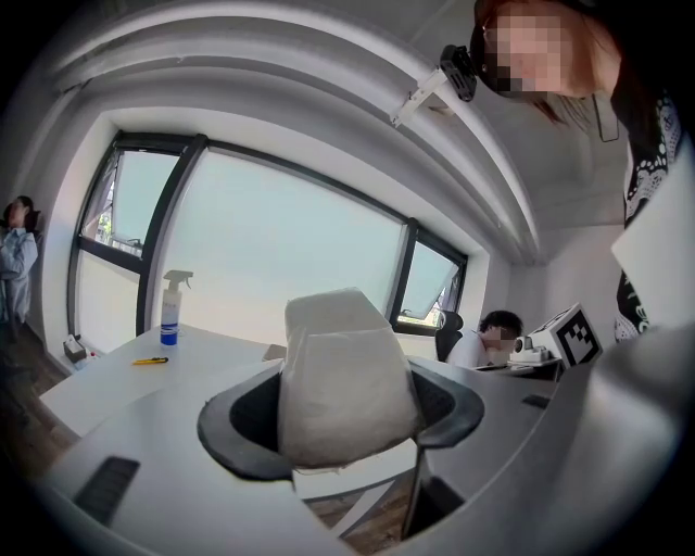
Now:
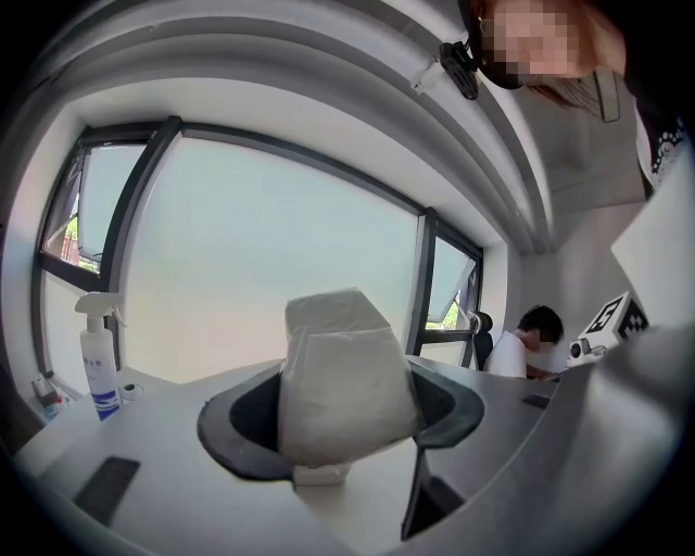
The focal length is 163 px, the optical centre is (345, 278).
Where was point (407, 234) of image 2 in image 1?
[391, 240]
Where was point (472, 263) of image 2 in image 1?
[456, 268]
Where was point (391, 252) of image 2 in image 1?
[373, 254]
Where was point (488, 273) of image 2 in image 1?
[469, 277]
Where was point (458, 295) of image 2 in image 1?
[441, 296]
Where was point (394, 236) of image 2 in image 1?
[378, 241]
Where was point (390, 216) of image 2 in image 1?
[375, 224]
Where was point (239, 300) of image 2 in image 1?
[251, 283]
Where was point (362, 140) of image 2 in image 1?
[349, 166]
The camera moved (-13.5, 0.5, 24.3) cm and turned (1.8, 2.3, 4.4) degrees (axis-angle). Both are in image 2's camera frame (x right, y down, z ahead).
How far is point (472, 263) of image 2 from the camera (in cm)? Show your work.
Match in image 1: (456, 268)
Lens distortion: too large to triangulate
Depth ≈ 140.4 cm
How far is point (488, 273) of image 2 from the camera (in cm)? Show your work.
Match in image 1: (469, 277)
Lens distortion: too large to triangulate
Depth ≈ 130.2 cm
